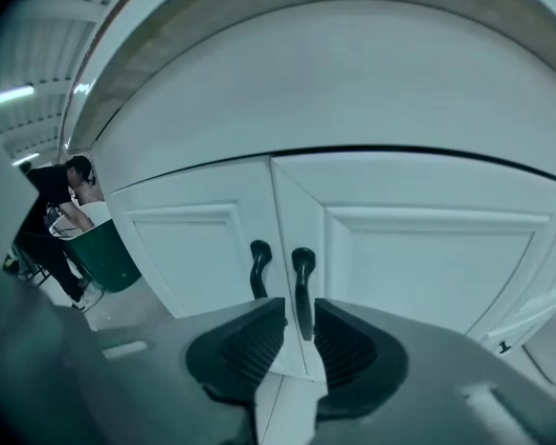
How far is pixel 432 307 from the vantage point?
100mm

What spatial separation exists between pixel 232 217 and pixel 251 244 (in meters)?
0.027

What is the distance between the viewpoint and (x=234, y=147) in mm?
97

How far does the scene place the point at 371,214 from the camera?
8.7 centimetres

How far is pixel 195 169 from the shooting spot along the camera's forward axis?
117 millimetres

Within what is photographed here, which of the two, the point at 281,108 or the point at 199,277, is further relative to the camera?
the point at 199,277

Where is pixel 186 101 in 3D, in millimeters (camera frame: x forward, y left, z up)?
(91, 69, 87)

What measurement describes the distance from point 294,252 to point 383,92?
117 mm

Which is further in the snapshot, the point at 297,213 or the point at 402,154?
the point at 297,213

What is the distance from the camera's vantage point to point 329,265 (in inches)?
4.55

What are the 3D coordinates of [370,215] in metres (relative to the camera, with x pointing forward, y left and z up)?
(0.087, -0.057, 0.004)

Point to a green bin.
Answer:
[104, 256]

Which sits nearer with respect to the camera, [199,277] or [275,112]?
[275,112]

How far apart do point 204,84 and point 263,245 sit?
0.125 metres

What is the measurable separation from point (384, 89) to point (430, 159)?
0.149 feet

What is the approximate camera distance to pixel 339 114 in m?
0.068

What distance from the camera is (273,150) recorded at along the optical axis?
0.297 ft

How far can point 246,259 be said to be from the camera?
0.144 meters
